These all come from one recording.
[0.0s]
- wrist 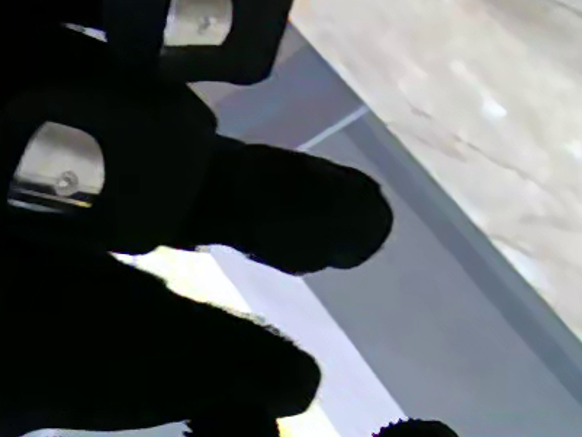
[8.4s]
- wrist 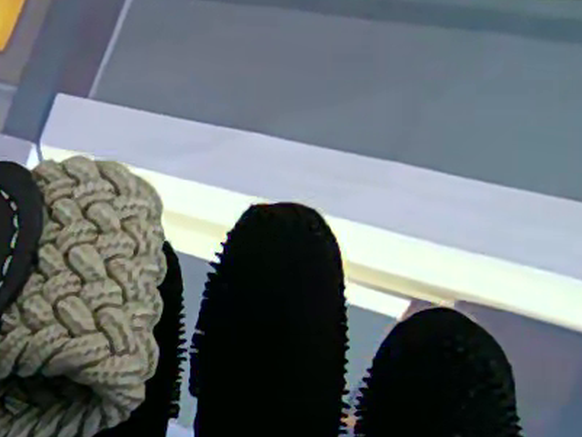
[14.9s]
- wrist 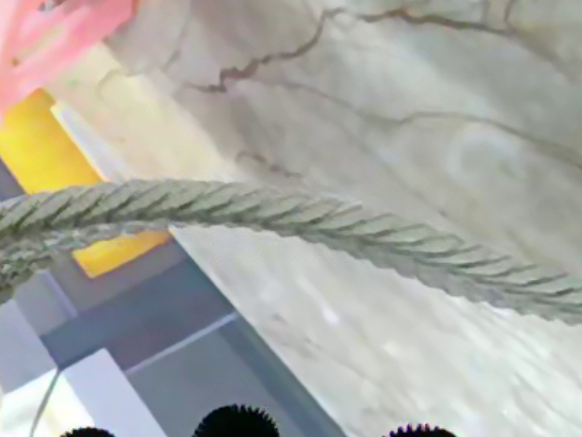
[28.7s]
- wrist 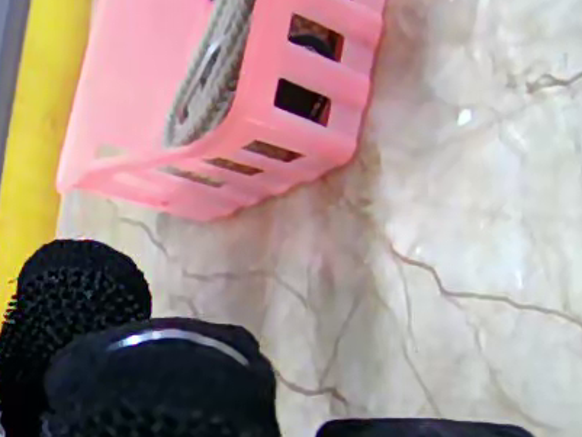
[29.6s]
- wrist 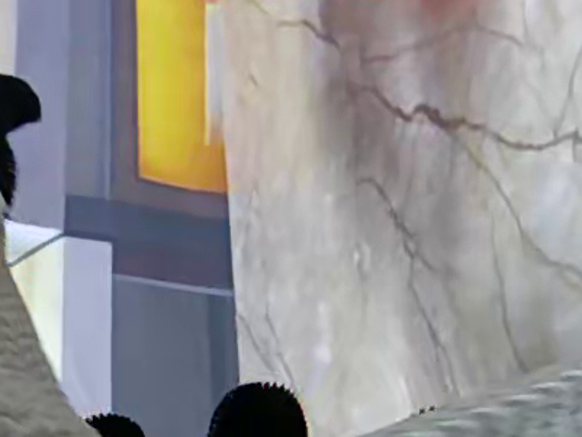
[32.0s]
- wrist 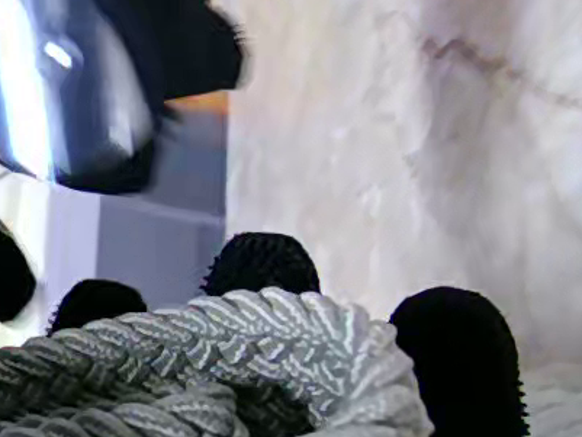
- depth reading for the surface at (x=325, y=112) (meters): 0.418
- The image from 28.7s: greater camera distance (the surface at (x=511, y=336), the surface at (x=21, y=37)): surface at (x=21, y=37)
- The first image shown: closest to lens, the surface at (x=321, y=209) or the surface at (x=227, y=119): surface at (x=321, y=209)
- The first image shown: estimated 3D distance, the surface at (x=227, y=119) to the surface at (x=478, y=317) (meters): 0.177
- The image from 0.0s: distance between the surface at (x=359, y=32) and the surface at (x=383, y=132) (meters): 0.075
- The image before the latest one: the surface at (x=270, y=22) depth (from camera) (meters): 0.525
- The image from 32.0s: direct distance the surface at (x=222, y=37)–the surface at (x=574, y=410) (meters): 0.148
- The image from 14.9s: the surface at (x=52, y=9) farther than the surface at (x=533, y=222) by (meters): 0.080
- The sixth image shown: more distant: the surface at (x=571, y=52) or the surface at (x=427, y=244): surface at (x=427, y=244)
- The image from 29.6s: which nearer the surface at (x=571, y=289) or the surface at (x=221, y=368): surface at (x=571, y=289)
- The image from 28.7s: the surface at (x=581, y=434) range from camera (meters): 0.205
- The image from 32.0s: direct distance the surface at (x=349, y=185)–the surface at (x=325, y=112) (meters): 0.050
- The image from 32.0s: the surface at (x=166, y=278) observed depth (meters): 0.491
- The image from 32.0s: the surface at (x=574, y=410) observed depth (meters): 0.243
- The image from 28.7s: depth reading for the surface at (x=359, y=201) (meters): 0.308
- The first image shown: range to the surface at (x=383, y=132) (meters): 0.490
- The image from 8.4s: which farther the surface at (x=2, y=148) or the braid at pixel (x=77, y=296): surface at (x=2, y=148)
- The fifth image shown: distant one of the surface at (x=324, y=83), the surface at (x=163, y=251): surface at (x=163, y=251)
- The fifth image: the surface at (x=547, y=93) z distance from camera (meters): 0.285
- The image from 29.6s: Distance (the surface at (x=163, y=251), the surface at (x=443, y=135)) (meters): 0.242
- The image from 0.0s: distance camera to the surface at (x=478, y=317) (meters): 0.445
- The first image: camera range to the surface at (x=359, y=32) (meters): 0.431
